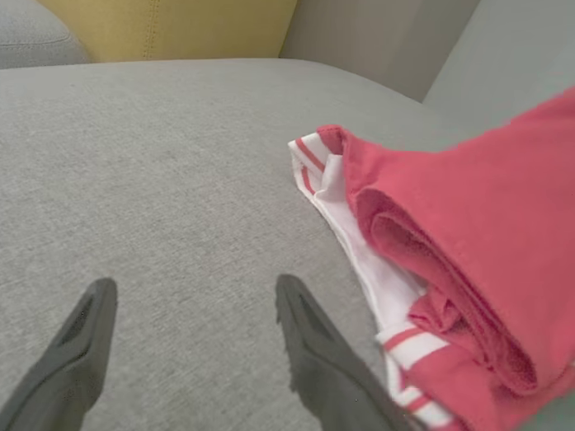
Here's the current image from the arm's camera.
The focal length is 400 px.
The surface at 309,79 sits deeper in the scene than the surface at 333,274, by 11.3 in.
Comparing the surface at 31,383 and the surface at 73,91, the more distant object is the surface at 73,91.
The camera sees the surface at 557,12 at a depth of 27.3 in.
